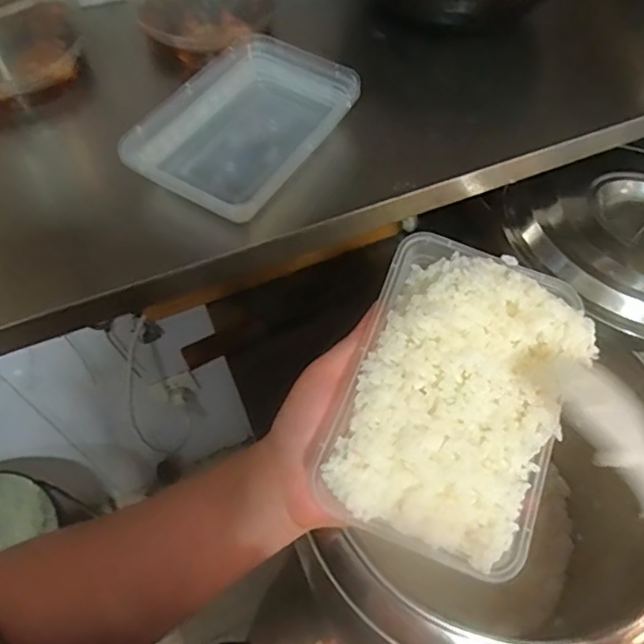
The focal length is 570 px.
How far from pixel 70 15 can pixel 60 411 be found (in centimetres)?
80.9

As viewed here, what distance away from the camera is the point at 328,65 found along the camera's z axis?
17.72 inches

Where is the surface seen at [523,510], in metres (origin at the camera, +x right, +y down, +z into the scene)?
(0.101, 0.095, 0.283)

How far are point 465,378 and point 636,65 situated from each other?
2.354 feet

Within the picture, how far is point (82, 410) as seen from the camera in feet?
3.686

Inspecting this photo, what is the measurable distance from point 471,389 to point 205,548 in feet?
0.559

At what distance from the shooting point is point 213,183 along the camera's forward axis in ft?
1.401

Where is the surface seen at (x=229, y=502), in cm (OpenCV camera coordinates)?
(-5.1, 10.1, 32.4)

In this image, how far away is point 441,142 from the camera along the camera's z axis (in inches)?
23.29

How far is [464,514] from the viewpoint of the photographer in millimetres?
281

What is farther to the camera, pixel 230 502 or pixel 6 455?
pixel 6 455

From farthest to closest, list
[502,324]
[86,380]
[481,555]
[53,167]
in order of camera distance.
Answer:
[86,380]
[53,167]
[502,324]
[481,555]

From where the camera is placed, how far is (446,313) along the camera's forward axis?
30.4 cm

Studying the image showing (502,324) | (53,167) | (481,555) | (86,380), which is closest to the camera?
(481,555)

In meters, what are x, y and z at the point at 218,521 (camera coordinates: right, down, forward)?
(-0.057, 0.111, 0.324)

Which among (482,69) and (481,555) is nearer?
(481,555)

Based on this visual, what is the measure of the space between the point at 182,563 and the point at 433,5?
499 millimetres

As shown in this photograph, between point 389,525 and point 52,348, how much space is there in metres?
0.834

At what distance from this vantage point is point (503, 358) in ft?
0.990

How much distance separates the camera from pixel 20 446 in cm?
114.3

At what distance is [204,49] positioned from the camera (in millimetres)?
505

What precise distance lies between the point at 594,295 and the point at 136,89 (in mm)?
453

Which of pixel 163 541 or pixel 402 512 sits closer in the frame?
pixel 402 512
